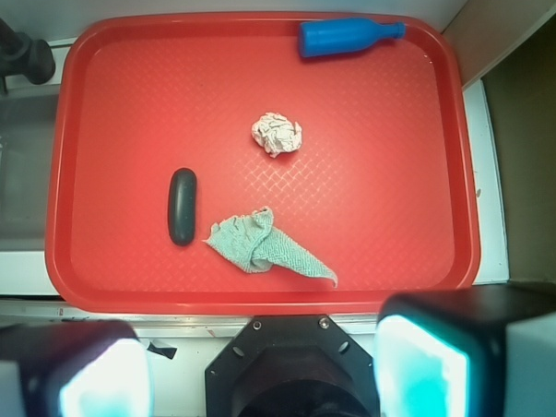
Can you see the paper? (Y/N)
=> Y
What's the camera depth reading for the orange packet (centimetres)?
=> not found
